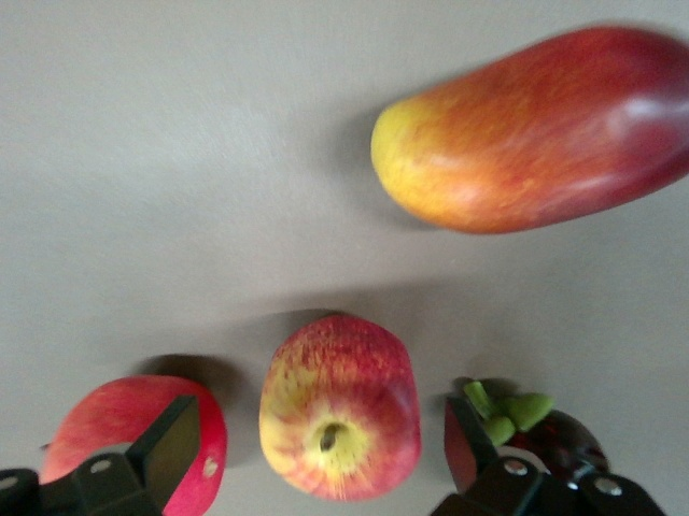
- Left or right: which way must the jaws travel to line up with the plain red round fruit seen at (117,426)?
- Left.
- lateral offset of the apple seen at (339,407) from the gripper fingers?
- 0.7 centimeters right.
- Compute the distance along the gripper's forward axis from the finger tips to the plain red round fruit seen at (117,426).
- 1.3 centimeters.
